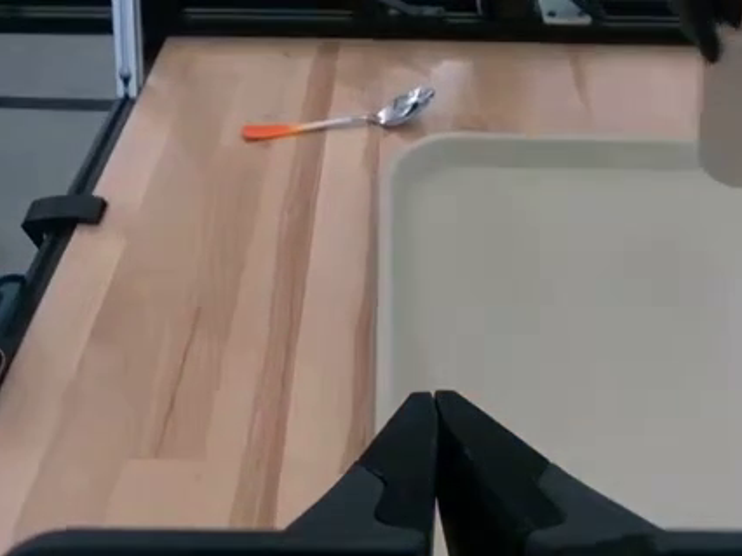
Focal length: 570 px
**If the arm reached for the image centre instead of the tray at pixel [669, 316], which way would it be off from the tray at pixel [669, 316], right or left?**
left

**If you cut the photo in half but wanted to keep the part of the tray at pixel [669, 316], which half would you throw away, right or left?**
left

